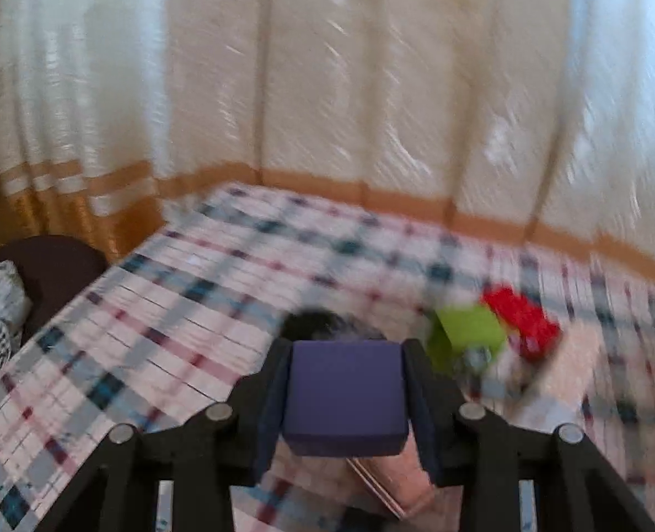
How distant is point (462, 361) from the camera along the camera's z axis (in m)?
0.181

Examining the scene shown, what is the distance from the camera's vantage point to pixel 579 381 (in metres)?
0.135

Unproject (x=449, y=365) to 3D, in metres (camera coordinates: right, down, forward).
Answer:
(0.071, 0.059, 0.183)

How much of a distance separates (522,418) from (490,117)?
24.8 centimetres

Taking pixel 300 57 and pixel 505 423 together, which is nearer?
pixel 505 423

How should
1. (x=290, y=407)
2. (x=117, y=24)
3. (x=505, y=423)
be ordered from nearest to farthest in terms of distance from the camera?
(x=505, y=423), (x=290, y=407), (x=117, y=24)

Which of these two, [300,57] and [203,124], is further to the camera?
[203,124]

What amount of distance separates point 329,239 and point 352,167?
3.56 inches

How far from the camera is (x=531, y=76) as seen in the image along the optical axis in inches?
8.45

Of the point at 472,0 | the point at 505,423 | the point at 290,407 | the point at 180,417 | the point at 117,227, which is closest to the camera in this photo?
the point at 505,423

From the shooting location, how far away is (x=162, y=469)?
6.5 cm

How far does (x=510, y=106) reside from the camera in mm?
241

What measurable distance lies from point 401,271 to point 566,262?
186 mm

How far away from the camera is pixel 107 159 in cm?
41.2

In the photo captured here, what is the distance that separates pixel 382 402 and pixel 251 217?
0.282 m

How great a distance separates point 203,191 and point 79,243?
39.7 centimetres

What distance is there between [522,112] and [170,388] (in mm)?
343

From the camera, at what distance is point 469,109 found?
26.5 cm

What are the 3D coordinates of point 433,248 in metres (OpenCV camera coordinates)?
(0.101, -0.017, 0.309)

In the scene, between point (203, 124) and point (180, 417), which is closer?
point (180, 417)

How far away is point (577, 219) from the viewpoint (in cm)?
26.6

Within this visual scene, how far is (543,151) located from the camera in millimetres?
252

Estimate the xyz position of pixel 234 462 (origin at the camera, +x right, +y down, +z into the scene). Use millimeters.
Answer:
(-22, 45, 66)
